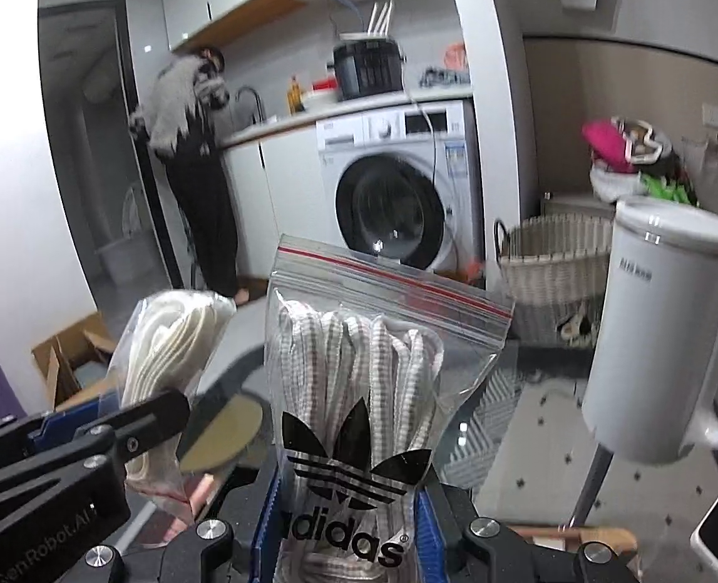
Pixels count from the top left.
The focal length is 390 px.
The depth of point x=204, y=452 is forty-two centimetres.
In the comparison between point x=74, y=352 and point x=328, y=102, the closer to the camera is point x=74, y=352.
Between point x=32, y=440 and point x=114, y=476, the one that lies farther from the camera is point x=32, y=440.
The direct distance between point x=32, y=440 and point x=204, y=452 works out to thirty-six centimetres.
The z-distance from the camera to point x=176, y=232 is two hundred nineteen centimetres.
